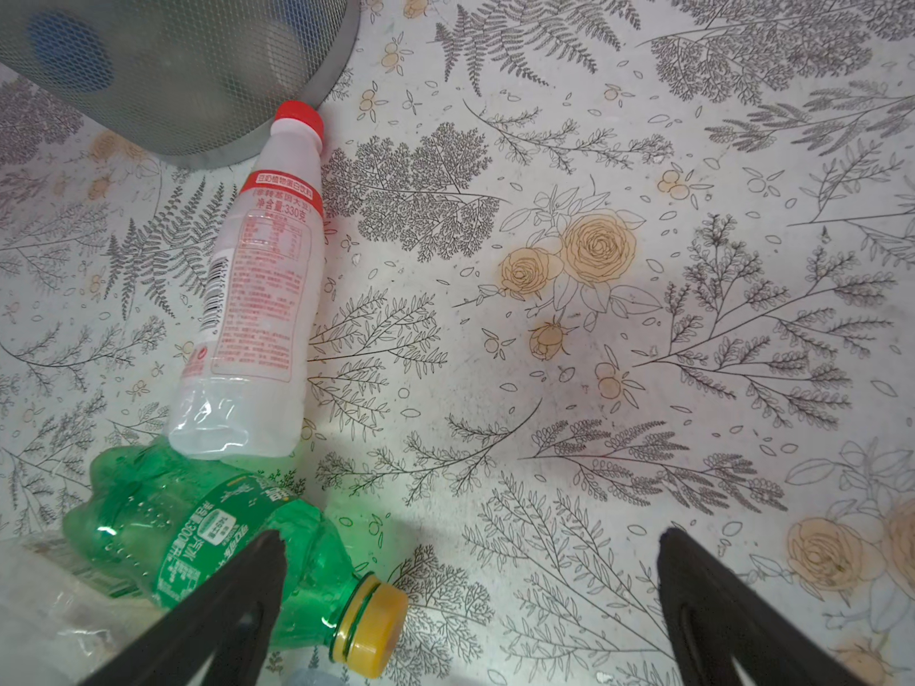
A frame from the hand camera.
Prompt: To bring the camera into contact with one of the red cap at <297, 110> or the bottle at <235, 413>, which needs less travel? Return JSON.
Response: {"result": "the bottle"}

Prompt: If the gripper ignored the item closer to the image's bottom edge, which of the bottle at <235, 413> or the yellow cap at <369, 630> would it pick? Return JSON.
Response: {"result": "the bottle"}

Prompt: If a horizontal line swept up the image from its bottom edge, which would it touch first, the bottle at <235, 413> or the red cap at <297, 110>? Return JSON.
Response: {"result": "the bottle"}

Prompt: Should a rope on the red cap at <297, 110> be pulled leftwards to centre it in the frame? Return JSON.
Response: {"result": "no"}

